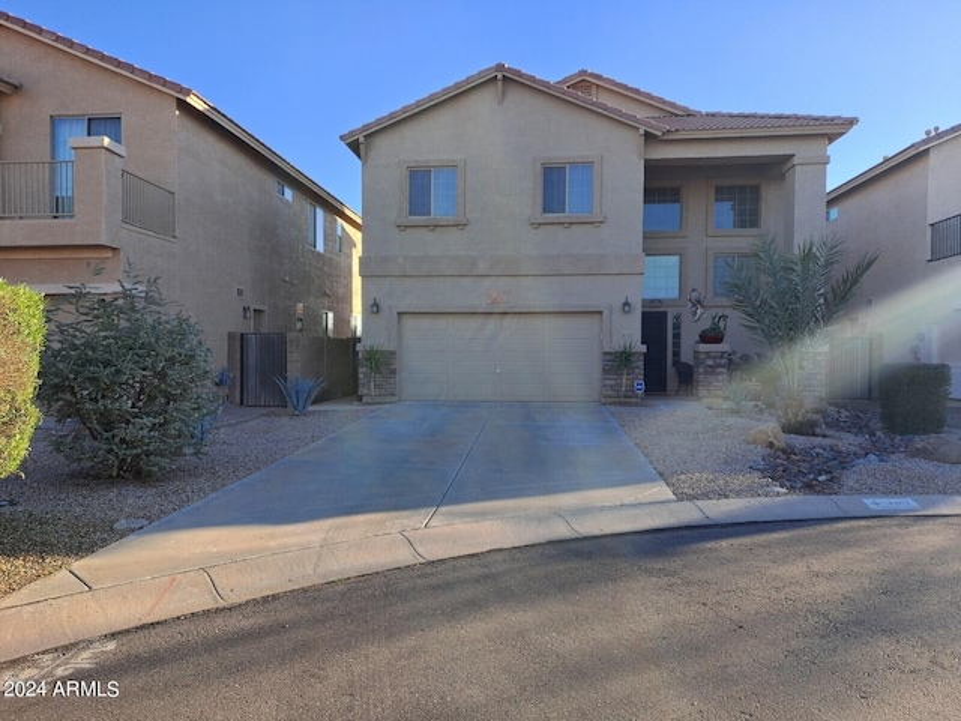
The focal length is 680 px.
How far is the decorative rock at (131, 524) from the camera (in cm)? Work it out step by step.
Opposite edges: (113, 524), (147, 524)
Actual span ≈ 31.3 cm
Apparent span = 147 − 113 = 34 px
Distance = focal length × actual span / apparent span = 680 × 31.3 / 34 = 626.0 cm
